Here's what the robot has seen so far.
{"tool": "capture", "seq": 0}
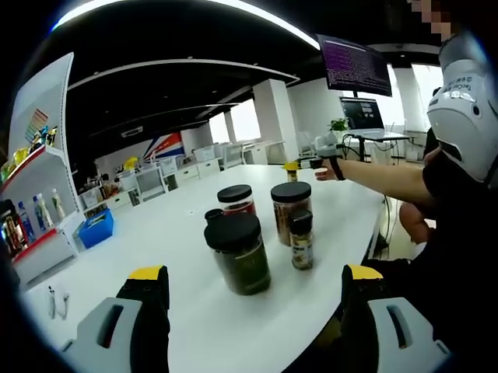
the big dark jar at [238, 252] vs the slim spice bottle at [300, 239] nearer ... The big dark jar.
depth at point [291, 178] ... 60.4cm.
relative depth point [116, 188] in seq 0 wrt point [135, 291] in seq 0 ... 178.4cm.
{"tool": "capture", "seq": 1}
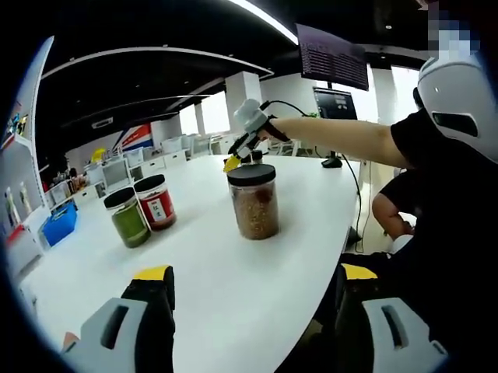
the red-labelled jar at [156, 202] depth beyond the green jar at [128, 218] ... 5.9cm.
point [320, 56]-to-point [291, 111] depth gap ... 391.3cm.
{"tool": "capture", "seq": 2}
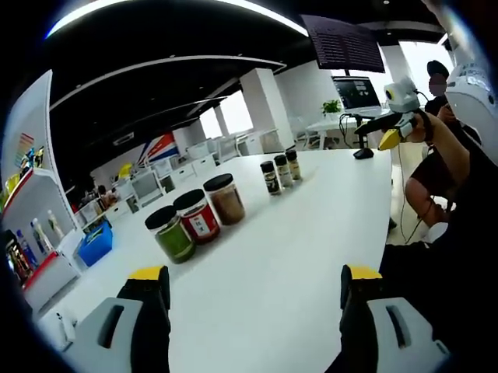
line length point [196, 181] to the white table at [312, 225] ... 88.9cm.
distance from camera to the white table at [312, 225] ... 33.7cm.
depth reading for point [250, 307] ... 20.2cm.
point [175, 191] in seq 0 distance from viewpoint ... 105.7cm.
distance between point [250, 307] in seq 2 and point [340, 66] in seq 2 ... 105.6cm.
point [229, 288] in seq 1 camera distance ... 20.0cm.
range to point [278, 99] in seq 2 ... 413.3cm.
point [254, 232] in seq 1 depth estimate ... 29.2cm.
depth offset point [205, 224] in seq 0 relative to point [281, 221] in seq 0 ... 18.8cm.
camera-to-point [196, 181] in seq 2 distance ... 105.2cm.
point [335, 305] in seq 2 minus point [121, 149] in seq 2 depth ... -489.0cm.
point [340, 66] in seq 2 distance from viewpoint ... 61.8cm.
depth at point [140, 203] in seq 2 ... 193.0cm.
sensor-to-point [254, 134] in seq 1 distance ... 39.6cm.
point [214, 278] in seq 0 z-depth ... 28.5cm.
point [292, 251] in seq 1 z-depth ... 25.6cm.
